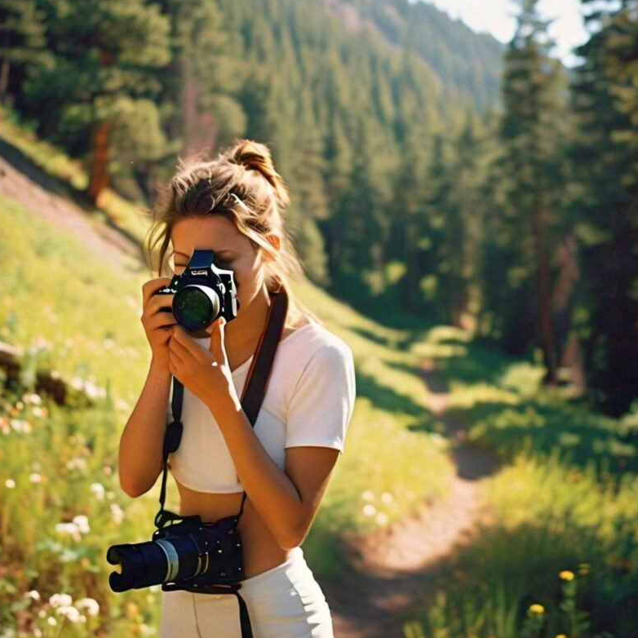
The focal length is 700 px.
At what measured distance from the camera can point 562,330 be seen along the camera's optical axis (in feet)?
116

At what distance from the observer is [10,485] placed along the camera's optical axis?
372cm

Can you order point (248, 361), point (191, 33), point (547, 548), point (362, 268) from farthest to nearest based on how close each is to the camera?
point (362, 268) → point (191, 33) → point (547, 548) → point (248, 361)

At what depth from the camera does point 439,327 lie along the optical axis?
2284 inches

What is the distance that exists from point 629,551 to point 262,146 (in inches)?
183

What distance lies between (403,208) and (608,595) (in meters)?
60.8

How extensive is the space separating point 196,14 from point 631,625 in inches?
1193

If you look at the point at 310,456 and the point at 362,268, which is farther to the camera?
the point at 362,268

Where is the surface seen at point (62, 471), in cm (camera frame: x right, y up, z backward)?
(-176, -105, -477)

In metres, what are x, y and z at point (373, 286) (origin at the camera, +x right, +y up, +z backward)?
(4.97, 2.95, -64.95)

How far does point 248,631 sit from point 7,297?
20.0ft

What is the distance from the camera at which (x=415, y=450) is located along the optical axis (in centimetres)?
1218

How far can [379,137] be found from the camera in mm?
77622

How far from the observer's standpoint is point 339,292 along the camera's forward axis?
210 feet

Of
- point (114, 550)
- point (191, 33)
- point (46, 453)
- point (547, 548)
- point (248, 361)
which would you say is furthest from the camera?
point (191, 33)

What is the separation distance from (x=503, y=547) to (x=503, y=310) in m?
36.5

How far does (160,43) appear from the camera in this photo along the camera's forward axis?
22.3 meters

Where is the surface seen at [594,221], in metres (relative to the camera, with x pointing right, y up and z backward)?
(8.26, 2.92, -21.41)

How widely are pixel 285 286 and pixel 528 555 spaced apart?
5060 millimetres

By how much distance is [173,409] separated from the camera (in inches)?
84.1

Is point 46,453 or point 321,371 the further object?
point 46,453

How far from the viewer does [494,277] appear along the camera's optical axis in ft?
149

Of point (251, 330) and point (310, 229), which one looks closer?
point (251, 330)
